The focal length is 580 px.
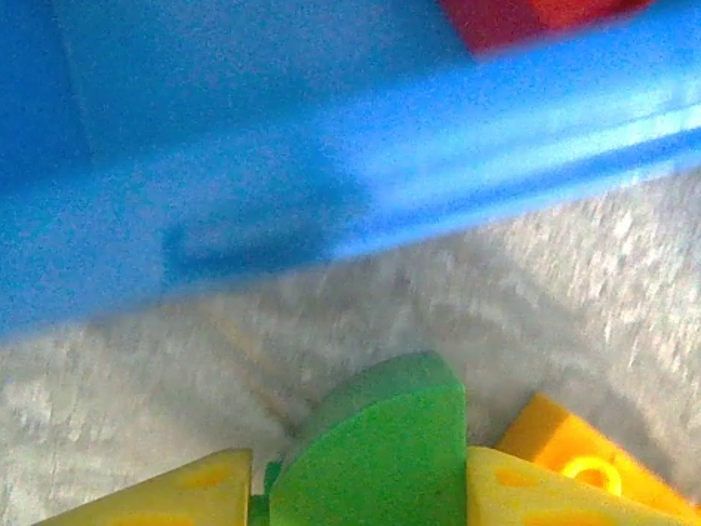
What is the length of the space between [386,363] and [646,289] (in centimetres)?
5.4

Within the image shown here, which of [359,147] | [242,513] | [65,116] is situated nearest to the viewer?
[359,147]

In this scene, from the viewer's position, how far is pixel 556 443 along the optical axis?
0.101 m

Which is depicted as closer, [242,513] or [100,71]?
[242,513]

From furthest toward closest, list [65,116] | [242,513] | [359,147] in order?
[65,116] → [242,513] → [359,147]

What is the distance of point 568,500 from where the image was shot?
7.1cm

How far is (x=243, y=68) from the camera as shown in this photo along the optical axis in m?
0.111

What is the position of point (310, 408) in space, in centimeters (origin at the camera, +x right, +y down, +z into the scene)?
(-0.8, 2.9, 11.5)

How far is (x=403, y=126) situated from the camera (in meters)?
0.060

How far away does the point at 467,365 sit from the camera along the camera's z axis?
0.377 ft

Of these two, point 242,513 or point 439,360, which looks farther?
point 439,360

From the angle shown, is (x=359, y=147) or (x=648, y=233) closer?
(x=359, y=147)

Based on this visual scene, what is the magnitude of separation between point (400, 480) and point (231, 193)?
1.91 inches

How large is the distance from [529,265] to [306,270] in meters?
0.044

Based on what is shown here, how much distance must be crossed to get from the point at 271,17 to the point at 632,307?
0.296 feet

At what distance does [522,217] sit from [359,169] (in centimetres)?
6.4

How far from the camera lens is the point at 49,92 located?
99mm

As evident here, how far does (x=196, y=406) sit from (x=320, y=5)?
82mm

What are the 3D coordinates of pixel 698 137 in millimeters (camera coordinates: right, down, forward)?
(40, -14, 66)

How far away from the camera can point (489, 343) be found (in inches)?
4.52

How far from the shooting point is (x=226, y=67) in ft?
0.365

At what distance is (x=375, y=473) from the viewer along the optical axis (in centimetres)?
8.3

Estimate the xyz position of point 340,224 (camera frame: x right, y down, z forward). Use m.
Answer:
(-0.001, -0.004, 0.065)
